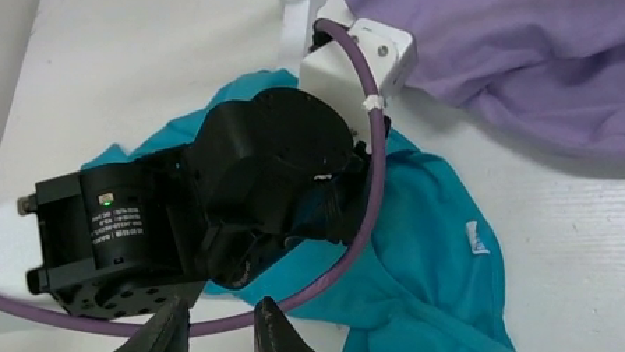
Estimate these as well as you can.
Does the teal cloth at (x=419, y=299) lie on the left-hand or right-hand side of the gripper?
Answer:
right
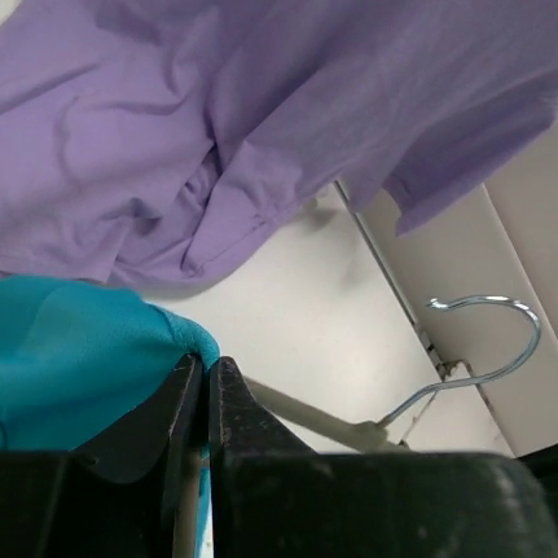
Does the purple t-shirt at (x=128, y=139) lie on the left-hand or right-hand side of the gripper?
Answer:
left
